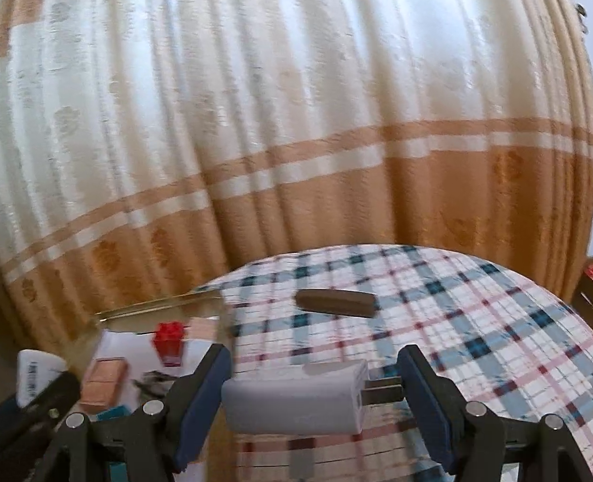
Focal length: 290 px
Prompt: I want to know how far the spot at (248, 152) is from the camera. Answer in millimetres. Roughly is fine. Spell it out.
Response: four hundred eighty-eight millimetres

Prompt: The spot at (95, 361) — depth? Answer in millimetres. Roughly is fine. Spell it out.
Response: two hundred sixty-two millimetres

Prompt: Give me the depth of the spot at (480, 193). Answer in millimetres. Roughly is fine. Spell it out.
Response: five hundred thirty-three millimetres

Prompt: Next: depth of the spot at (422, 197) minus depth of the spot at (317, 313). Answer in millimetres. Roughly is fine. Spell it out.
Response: one hundred sixty-five millimetres

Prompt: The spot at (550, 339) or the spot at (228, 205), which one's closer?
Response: the spot at (550, 339)

